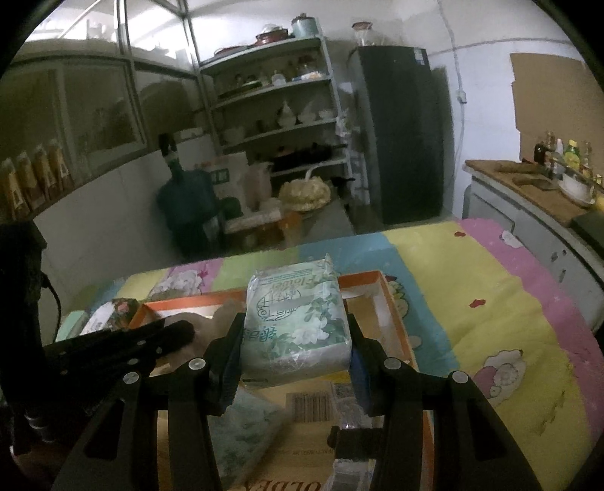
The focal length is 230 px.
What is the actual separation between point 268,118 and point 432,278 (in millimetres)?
1902

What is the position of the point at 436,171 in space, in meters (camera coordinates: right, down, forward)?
(1.153, -0.721, 1.588)

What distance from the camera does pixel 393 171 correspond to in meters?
1.581

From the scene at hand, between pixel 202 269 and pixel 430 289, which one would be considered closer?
pixel 430 289

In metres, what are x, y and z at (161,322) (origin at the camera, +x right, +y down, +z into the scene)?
(-0.110, 0.052, 0.160)

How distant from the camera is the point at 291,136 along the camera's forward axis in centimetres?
182.7

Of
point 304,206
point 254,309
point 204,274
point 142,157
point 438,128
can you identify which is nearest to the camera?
point 254,309

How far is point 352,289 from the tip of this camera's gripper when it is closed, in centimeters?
11.3

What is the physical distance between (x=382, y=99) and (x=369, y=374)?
174.9 cm

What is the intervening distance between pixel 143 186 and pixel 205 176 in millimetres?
280

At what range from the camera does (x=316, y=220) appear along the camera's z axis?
3.470 feet

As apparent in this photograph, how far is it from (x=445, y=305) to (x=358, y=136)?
197.7 cm

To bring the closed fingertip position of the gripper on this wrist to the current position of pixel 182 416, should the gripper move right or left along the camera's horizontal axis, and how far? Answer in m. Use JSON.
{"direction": "left", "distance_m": 0.035}

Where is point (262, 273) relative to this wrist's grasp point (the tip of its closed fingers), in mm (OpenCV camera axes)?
(-23, -27, 17)

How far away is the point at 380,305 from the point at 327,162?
1.727 m

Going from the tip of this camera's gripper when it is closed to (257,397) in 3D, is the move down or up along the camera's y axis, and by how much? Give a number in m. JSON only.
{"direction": "down", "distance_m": 0.062}

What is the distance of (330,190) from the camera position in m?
1.254

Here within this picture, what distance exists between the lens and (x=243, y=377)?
93 mm

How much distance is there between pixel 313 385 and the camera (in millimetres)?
167

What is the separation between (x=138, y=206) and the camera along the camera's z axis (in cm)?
76.2

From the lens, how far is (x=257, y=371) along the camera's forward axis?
9.1 cm

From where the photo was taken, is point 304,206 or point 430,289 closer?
point 430,289

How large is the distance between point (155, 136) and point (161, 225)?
0.592m

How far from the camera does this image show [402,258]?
0.902 feet

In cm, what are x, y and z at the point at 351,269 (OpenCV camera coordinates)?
(6.7, 1.4, 28.4)

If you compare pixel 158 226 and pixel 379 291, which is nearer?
pixel 379 291

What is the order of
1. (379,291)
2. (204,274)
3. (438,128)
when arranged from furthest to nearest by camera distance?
(438,128) > (204,274) > (379,291)
